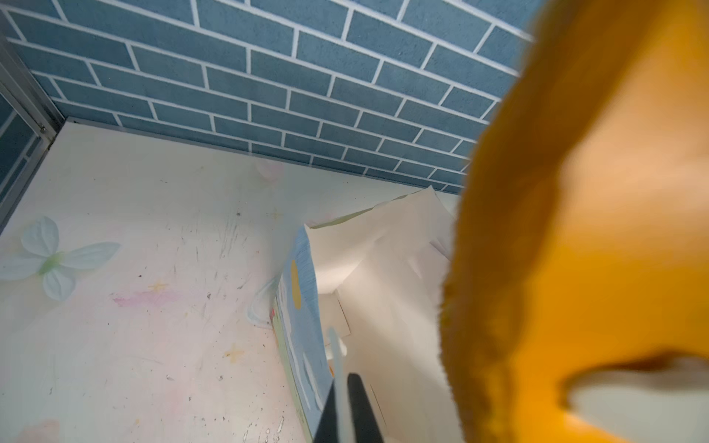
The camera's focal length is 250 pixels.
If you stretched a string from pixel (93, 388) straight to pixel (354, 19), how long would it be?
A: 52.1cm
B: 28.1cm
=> A
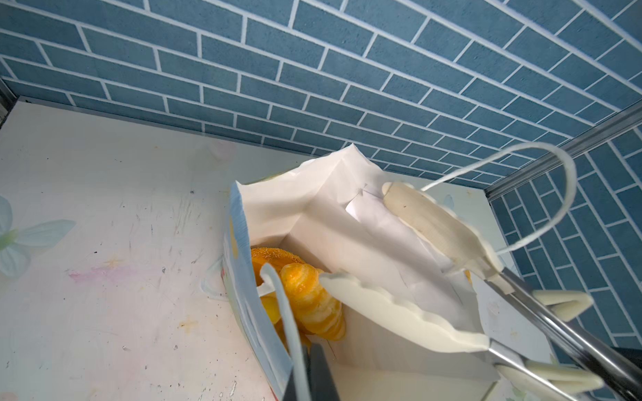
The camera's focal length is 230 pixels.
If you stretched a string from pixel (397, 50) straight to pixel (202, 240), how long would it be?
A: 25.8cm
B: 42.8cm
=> B
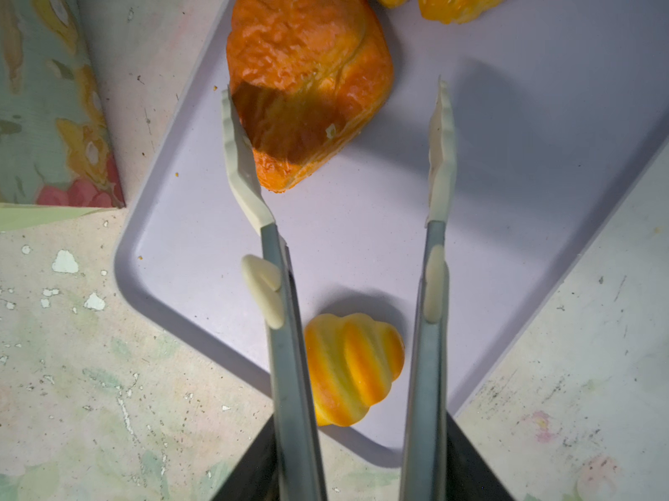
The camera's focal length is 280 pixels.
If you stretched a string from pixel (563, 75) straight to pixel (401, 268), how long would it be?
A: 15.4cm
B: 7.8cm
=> A
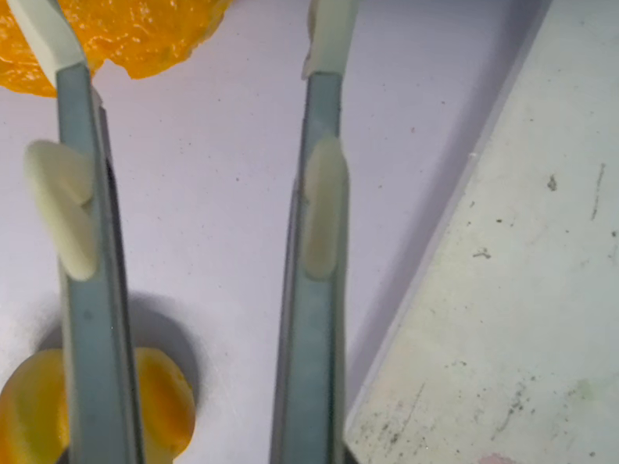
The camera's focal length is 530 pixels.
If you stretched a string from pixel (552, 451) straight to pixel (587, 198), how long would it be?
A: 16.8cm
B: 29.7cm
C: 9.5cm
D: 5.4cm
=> C
